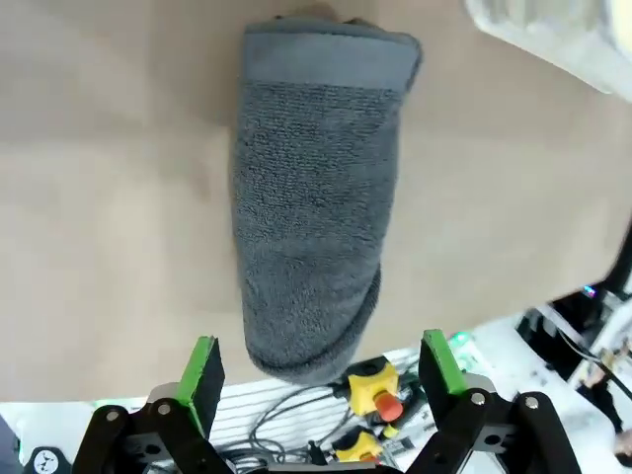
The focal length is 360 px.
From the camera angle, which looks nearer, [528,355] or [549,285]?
[549,285]

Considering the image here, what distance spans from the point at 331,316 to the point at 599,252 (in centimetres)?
57.6

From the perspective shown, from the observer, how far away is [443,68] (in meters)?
0.22

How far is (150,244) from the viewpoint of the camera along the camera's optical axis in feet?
0.69

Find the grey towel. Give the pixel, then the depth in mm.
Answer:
(311, 197), 159 mm

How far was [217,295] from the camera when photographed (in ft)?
0.80

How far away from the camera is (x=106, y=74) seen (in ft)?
0.50

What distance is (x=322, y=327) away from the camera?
193 millimetres

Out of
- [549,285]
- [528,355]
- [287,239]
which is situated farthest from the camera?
[528,355]

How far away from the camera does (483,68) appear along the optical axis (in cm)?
23.5

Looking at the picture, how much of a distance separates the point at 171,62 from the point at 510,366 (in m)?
0.70

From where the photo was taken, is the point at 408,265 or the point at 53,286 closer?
the point at 53,286

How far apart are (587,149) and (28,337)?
59.4 centimetres

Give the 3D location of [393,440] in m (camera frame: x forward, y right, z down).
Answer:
(0.809, 0.202, 0.508)

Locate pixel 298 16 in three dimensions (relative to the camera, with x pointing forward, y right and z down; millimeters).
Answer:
(176, -9, -129)

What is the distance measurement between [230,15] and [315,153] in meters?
0.10

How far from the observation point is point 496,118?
26.2 cm

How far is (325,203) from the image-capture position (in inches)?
6.36
